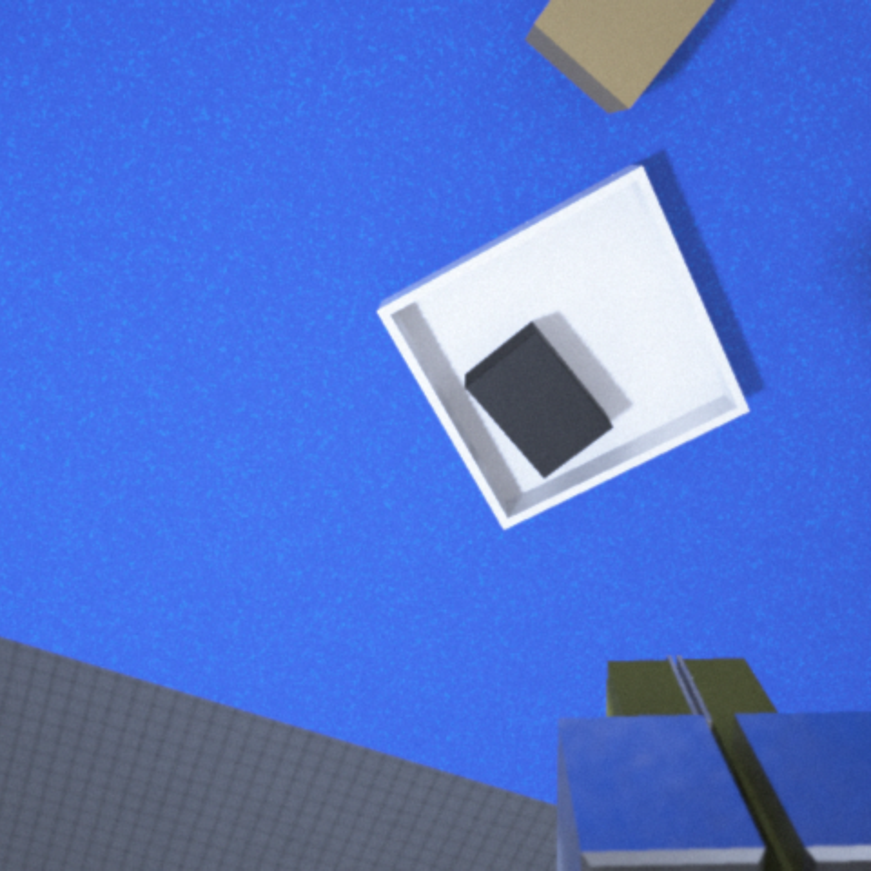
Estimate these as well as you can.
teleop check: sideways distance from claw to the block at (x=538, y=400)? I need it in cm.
1.1 centimeters to the left
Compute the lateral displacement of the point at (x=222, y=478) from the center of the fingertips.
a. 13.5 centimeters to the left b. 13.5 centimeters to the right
a.
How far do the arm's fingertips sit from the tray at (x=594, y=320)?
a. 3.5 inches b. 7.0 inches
b.
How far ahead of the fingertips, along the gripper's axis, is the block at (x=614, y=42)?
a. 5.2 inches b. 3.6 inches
a.
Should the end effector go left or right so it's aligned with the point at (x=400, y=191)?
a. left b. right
a.
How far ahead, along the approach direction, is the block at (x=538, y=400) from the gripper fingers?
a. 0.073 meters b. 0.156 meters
b.
